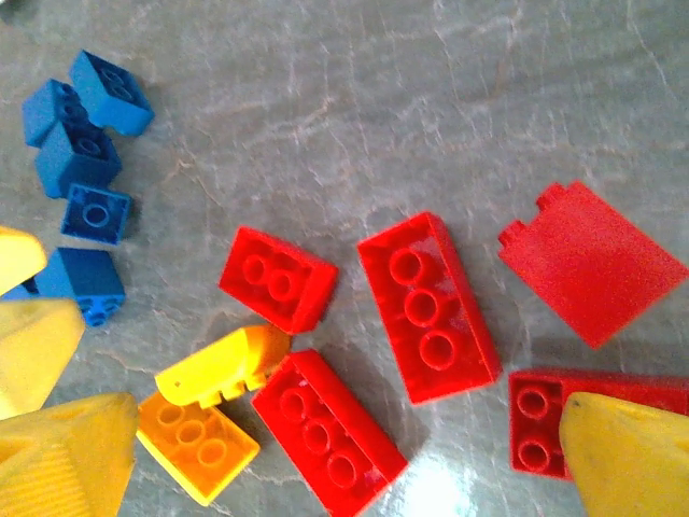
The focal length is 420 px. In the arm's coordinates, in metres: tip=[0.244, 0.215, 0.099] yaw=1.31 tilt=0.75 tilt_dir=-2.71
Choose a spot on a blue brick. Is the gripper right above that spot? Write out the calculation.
Blue brick: pixel (113, 99)
Going straight down, the gripper lands at: (442, 370)
Gap right in the image ≈ -0.189 m
Gap up in the image ≈ 0.140 m
Image right, in the arm's axes = (cos(yaw), sin(yaw)) = (cos(1.31), sin(1.31)) = (0.258, 0.966)
Image up, in the arm's axes = (-sin(yaw), cos(yaw)) = (-0.966, 0.258)
Move = gap right · image right + gap up · image up = -0.189 · (0.258, 0.966) + 0.140 · (-0.966, 0.258) = (-0.184, -0.146) m
Goal = tip + move = (0.244, 0.215) + (-0.184, -0.146) = (0.060, 0.069) m
Length of the move = √((-0.184)² + (-0.146)²) = 0.235 m
Lined up (within 0.02 m)? 0.235 ≥ 0.02, so no
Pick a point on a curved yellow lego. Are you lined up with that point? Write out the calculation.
Curved yellow lego: pixel (235, 365)
Going straight down, the gripper lands at: (442, 370)
Gap right in the image ≈ -0.087 m
Gap up in the image ≈ -0.004 m
Image right, in the arm's axes = (cos(yaw), sin(yaw)) = (cos(1.31), sin(1.31)) = (0.258, 0.966)
Image up, in the arm's axes = (-sin(yaw), cos(yaw)) = (-0.966, 0.258)
Move = gap right · image right + gap up · image up = -0.087 · (0.258, 0.966) + (-0.004) · (-0.966, 0.258) = (-0.019, -0.085) m
Goal = tip + move = (0.244, 0.215) + (-0.019, -0.085) = (0.225, 0.130) m
Length of the move = √((-0.019)² + (-0.085)²) = 0.087 m
Lined up (within 0.02 m)? 0.087 ≥ 0.02, so no
